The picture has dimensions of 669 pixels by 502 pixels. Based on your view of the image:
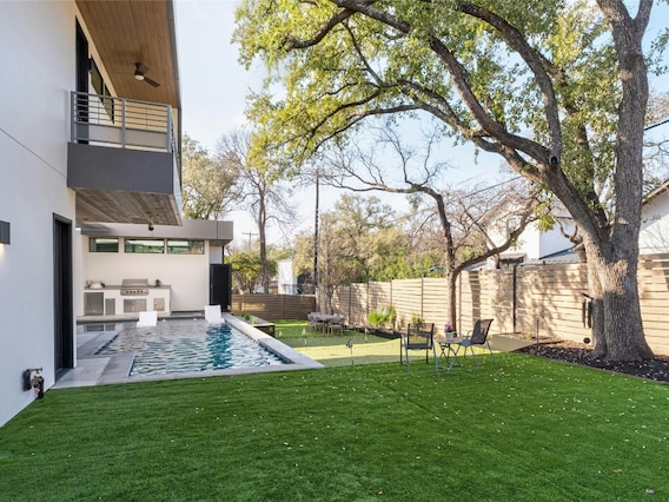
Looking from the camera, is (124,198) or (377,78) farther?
(377,78)

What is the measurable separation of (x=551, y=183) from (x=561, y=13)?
419 cm

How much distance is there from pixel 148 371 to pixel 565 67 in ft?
32.5

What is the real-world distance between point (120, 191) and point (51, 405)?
358 centimetres

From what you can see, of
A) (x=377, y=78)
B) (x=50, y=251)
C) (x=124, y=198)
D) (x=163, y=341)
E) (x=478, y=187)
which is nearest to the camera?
(x=50, y=251)

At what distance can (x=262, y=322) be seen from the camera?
652 inches

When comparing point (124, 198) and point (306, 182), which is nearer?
point (124, 198)

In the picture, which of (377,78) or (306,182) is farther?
(306,182)

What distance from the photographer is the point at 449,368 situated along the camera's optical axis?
694 centimetres

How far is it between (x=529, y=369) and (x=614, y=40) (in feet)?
19.0

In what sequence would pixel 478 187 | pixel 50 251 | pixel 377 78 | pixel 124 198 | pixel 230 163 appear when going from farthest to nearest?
pixel 230 163 > pixel 478 187 > pixel 377 78 > pixel 124 198 > pixel 50 251

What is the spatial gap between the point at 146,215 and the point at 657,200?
16.3 metres

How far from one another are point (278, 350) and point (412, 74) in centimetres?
668

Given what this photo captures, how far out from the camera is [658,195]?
14.2 metres

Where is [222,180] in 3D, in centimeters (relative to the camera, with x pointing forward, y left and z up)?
(2505, 647, 403)

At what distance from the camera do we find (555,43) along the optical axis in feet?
28.3

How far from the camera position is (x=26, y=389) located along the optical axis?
5018 millimetres

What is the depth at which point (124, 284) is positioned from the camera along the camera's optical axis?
18.1 metres

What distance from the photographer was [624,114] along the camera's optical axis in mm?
7262

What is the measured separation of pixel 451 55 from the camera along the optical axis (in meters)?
7.86

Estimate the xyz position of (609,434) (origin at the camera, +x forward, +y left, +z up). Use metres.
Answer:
(3.93, -2.53, -1.68)

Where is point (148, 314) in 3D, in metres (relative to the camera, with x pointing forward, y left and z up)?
(14.84, 6.30, -2.15)

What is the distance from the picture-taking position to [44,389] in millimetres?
5624
